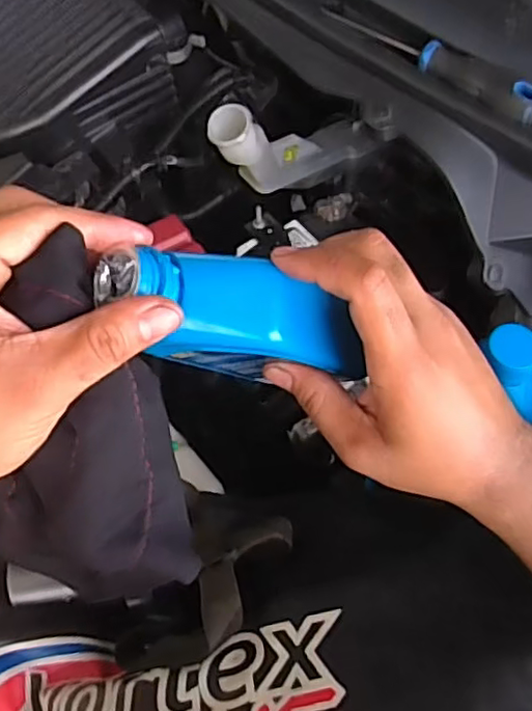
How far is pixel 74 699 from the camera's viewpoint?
1.356 ft

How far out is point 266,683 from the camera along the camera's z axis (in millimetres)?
371

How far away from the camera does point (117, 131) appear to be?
27.86 inches

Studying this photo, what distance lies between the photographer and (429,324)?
0.914 ft

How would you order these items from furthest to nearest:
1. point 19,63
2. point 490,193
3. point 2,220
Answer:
1. point 19,63
2. point 490,193
3. point 2,220

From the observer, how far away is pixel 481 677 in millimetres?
342

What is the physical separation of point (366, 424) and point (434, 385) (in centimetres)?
4.0

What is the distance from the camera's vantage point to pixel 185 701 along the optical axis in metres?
0.382

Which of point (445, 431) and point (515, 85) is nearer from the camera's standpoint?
point (445, 431)

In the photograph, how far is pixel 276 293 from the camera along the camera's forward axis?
11.16 inches

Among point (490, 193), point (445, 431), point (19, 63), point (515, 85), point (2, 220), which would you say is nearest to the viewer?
point (2, 220)

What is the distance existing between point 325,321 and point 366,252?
39 millimetres

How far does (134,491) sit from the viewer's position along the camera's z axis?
0.285m

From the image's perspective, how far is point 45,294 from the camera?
0.254 metres

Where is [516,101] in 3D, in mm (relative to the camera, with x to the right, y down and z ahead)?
(168, -166, 421)

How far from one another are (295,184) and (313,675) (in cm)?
49.4

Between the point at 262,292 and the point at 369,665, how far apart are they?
231mm

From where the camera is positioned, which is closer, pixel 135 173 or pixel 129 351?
pixel 129 351

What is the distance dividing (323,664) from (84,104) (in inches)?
22.26

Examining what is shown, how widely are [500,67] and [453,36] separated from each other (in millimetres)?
47

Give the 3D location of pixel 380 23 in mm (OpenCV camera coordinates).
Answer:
(88, -245, 485)

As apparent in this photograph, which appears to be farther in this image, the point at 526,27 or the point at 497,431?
the point at 526,27

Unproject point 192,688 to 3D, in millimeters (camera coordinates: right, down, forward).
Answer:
(-43, 205, 384)
